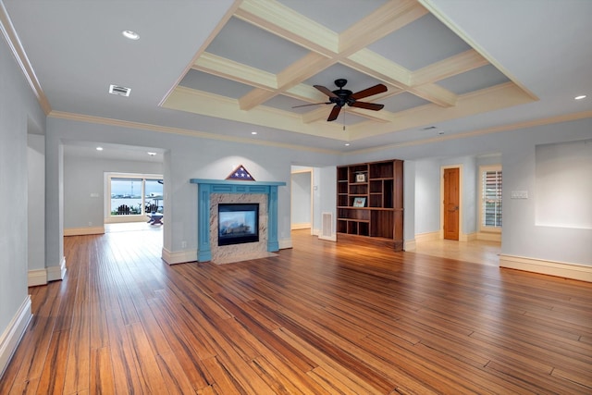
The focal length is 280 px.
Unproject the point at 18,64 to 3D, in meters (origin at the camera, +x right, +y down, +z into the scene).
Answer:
(-2.55, -1.23, 2.57)

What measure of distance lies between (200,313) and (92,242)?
645cm

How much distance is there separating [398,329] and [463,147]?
4371 millimetres

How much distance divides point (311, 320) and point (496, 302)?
2.31 metres

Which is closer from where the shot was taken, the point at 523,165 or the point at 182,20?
the point at 182,20

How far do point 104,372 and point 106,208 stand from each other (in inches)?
480

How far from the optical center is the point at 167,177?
5441mm

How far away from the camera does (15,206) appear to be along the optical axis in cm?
254

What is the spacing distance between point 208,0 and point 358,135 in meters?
4.77

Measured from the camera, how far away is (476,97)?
4234 millimetres

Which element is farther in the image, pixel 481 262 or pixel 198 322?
pixel 481 262

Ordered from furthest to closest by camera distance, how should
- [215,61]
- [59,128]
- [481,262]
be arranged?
1. [481,262]
2. [59,128]
3. [215,61]

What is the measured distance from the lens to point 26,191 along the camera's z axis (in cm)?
296

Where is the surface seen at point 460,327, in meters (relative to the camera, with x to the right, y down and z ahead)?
(1.62, 1.28, 2.76)

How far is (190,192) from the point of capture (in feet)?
18.0

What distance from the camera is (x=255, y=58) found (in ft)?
10.8

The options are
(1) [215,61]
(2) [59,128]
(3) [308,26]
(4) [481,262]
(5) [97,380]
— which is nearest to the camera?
(5) [97,380]

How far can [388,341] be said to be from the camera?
248cm

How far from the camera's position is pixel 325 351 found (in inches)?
91.2

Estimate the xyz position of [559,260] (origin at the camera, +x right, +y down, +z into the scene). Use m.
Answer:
(4.22, 1.01, 4.49)

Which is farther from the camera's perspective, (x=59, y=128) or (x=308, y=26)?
(x=59, y=128)

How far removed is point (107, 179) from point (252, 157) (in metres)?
8.89

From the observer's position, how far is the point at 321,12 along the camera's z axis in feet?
8.01
